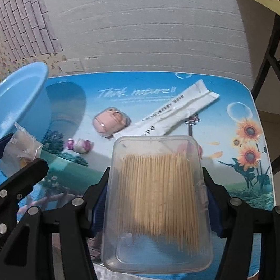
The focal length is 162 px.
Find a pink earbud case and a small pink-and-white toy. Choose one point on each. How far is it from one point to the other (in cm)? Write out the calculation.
Pink earbud case: pixel (111, 119), depth ≈ 22.9 cm
Small pink-and-white toy: pixel (78, 145), depth ≈ 21.5 cm
Difference in the image plane ≈ 6.0 cm
Depth difference = 22.9 - 21.5 = 1.4 cm
Straight-line distance = √(difference in the image plane² + depth difference²) = √(6.0² + 1.4²) = 6.2 cm
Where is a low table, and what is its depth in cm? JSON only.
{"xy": [248, 171], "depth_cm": 19.0}
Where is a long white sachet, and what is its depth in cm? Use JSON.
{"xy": [176, 111], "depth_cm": 24.6}
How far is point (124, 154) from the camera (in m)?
0.114
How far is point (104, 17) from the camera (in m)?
0.595
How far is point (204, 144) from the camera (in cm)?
22.3
